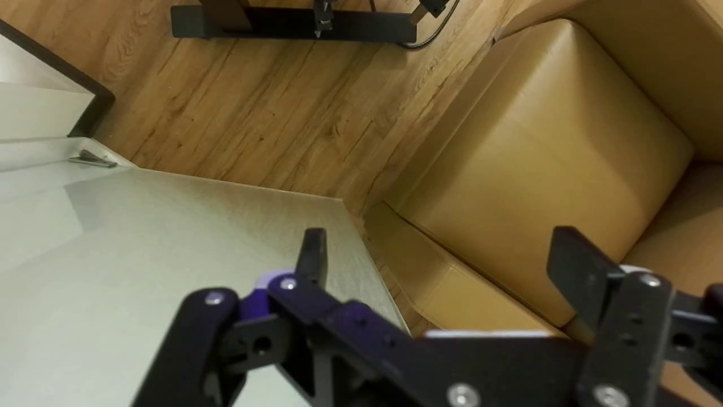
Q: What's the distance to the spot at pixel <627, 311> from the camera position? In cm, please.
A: 9.7
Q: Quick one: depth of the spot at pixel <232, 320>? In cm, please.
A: 10.3
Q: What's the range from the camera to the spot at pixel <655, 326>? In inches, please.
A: 3.6
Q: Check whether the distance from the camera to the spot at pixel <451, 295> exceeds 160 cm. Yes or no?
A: No.
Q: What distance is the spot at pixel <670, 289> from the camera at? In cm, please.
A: 11.4
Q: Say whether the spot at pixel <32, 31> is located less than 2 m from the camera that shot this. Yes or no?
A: Yes.
